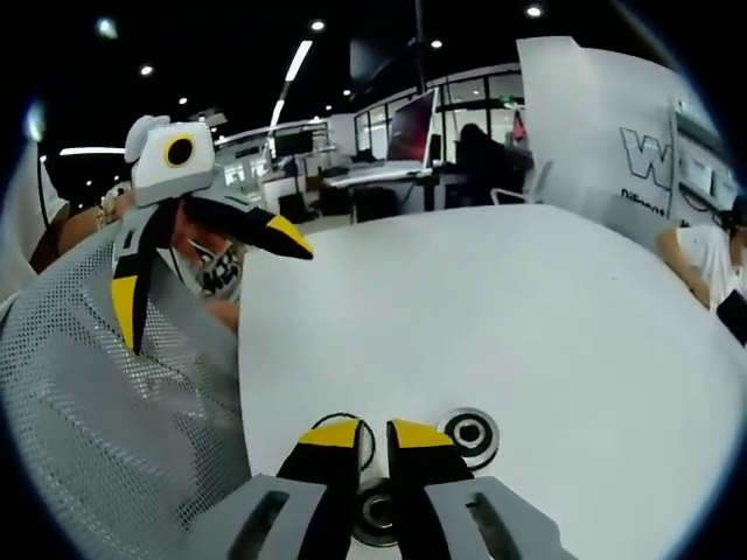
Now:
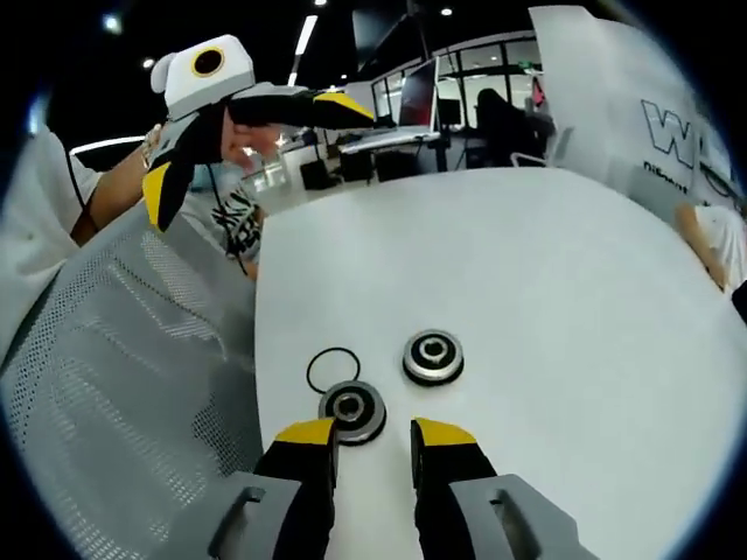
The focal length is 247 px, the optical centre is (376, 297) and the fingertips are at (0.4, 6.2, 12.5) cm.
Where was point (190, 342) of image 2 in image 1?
[166, 402]
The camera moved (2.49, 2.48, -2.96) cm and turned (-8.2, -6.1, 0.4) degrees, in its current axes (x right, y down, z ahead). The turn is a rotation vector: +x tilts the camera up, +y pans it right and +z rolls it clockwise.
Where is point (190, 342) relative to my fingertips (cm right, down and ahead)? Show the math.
Same point in image 1: (166, 402)
Lens distortion: too large to triangulate
Estimated depth ≈ 17.5 cm
Right of the camera ≈ -16.8 cm
Down from the camera ≈ 4.1 cm
From the fingertips = (right, down, depth) − fingertips = (-16.8, 4.1, 17.5) − (0.4, 6.2, 12.5) = (-17.2, -2.1, 5.0) cm
Between the fingers? no
